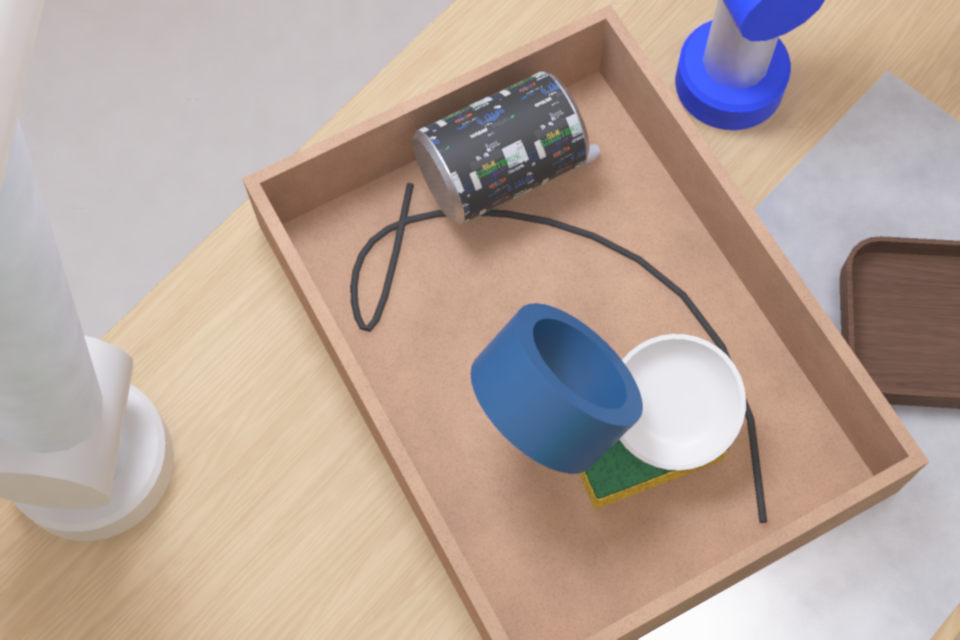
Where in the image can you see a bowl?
(684, 402)

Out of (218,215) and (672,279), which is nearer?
(672,279)

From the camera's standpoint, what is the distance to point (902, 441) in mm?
884

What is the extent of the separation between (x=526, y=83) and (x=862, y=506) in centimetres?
37.4

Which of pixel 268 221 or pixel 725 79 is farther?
pixel 725 79

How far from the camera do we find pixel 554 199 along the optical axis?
1033mm

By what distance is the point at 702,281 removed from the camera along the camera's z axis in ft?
3.303

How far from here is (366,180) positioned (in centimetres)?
103.5

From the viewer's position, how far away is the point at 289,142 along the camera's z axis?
184.6 centimetres

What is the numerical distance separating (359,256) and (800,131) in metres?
0.354

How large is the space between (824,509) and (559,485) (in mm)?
182

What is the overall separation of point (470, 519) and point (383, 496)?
0.063m

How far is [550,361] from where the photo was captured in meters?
0.915

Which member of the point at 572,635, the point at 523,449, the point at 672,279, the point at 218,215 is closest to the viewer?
the point at 523,449

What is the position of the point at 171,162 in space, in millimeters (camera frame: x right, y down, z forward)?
(-413, -211, 1836)

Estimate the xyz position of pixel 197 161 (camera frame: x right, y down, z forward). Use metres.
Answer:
(-0.378, -0.212, 1.836)

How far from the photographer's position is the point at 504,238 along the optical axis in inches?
40.22

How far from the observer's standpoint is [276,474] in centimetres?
96.0
